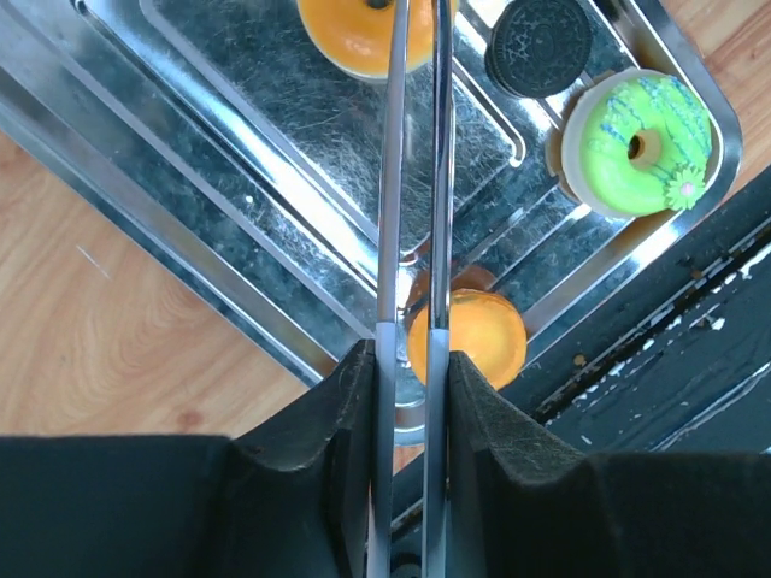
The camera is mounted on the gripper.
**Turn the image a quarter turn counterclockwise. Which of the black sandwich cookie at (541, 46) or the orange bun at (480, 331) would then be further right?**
the orange bun

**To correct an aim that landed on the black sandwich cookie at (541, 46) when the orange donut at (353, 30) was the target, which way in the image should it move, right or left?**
left

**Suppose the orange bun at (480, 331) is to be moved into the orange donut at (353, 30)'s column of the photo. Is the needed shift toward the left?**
yes

